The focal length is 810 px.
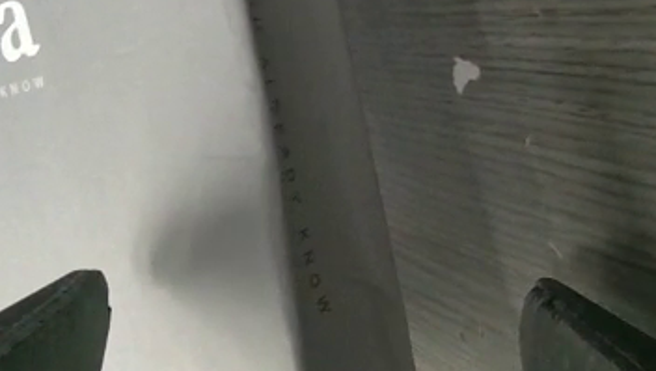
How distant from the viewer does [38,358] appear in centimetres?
11.4

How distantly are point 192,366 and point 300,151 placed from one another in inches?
1.90

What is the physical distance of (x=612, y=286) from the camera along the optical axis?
141mm

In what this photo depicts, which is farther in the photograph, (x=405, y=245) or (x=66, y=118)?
(x=405, y=245)

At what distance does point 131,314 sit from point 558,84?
91 mm

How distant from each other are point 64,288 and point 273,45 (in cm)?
5.3

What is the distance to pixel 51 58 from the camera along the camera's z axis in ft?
0.511

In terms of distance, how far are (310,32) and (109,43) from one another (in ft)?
0.125

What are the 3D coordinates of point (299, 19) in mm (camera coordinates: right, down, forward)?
(-5, -28, 136)

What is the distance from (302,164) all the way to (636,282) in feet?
0.194

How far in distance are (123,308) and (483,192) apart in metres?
0.077

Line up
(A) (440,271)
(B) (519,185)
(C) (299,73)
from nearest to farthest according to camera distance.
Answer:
(C) (299,73)
(B) (519,185)
(A) (440,271)

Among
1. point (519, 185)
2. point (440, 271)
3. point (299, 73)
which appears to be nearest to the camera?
point (299, 73)

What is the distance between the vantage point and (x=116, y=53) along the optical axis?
0.147 metres

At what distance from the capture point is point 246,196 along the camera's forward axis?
136 mm

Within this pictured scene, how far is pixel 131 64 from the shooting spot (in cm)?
14.5

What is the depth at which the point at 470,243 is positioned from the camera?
182 mm

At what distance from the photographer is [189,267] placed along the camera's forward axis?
148 millimetres

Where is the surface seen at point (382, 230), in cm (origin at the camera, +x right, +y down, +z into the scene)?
(1.0, 0.8, 14.7)

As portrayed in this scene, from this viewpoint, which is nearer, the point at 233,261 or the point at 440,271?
the point at 233,261

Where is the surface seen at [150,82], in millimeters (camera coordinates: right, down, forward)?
(-32, -18, 144)

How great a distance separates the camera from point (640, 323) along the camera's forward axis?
138 mm

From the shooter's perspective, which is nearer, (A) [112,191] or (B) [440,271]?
(A) [112,191]
